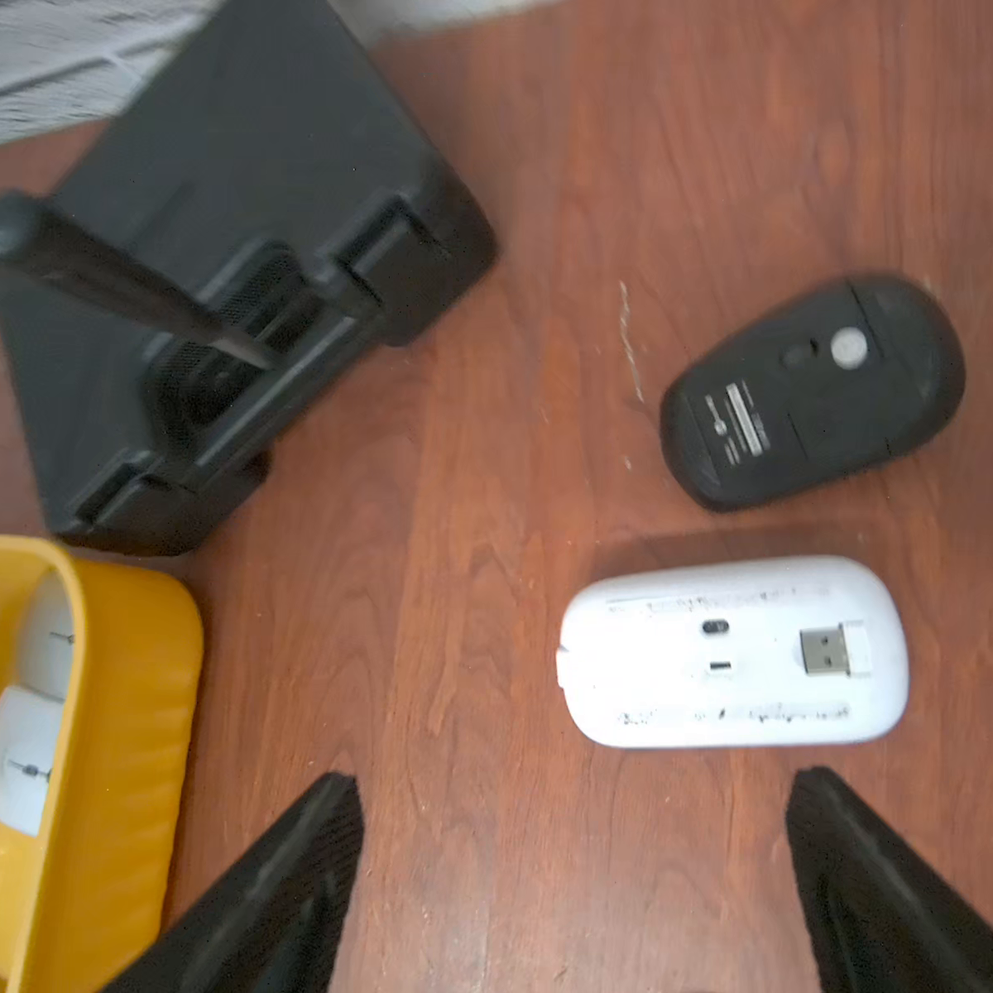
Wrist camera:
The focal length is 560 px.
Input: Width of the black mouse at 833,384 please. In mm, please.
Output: I'd say 60 mm.
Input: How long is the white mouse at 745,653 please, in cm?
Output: 11.5 cm.
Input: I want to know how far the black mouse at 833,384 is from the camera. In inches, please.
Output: That's 7.4 in.
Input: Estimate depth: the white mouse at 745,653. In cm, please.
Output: I'd estimate 18.4 cm.
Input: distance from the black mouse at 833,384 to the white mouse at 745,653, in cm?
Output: Approximately 8.9 cm.
